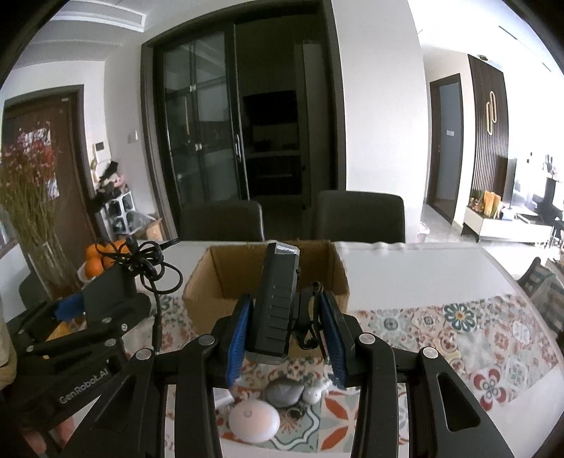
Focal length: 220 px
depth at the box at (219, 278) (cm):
42.2
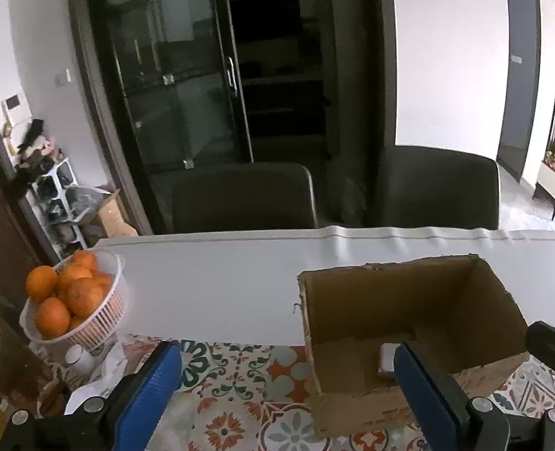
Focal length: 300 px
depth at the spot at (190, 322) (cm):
47.0
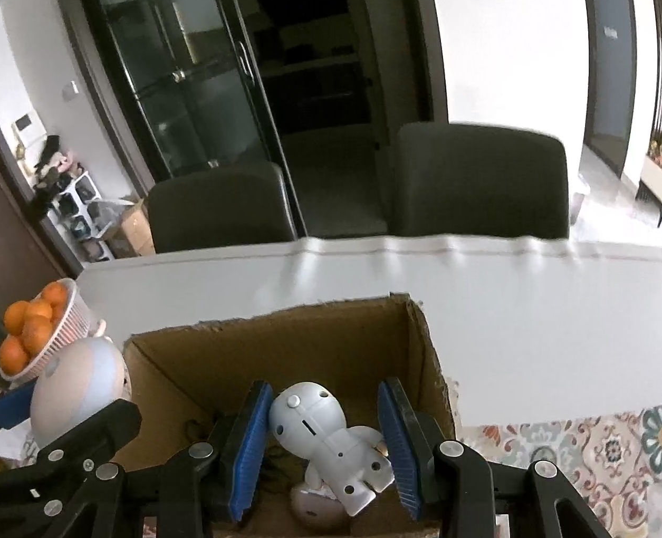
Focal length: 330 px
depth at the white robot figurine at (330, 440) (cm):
10.3
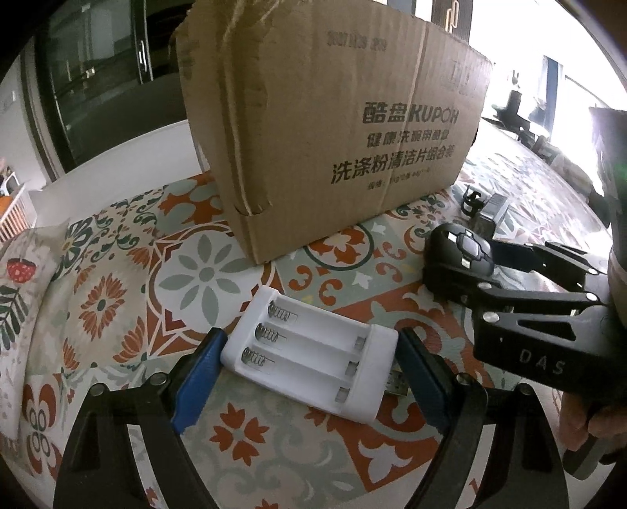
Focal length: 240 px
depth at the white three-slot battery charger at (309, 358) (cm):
10.6
